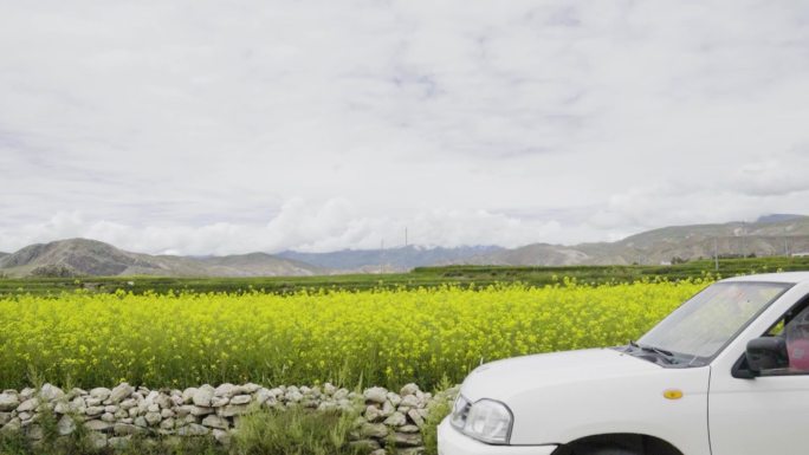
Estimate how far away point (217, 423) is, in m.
7.680
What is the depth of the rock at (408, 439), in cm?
734.0
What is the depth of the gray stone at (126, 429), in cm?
770.3
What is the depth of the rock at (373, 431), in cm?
731.6
